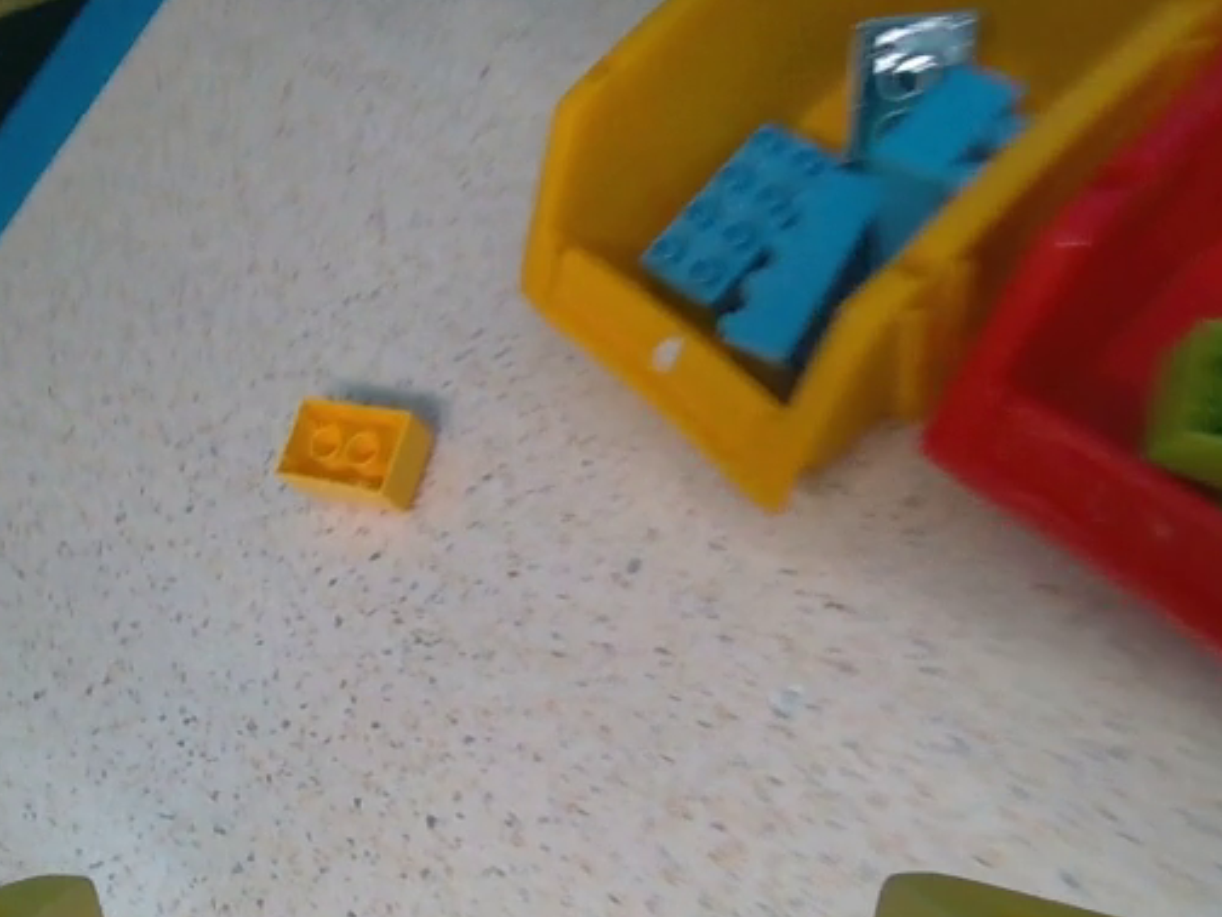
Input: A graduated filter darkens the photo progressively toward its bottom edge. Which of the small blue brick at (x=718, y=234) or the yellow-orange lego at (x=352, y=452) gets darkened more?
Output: The yellow-orange lego.
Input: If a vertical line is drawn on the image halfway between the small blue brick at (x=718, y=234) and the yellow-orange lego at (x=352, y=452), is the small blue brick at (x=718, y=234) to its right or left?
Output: Right.
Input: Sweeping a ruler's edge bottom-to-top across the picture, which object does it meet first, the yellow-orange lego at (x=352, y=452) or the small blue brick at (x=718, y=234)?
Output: The yellow-orange lego.
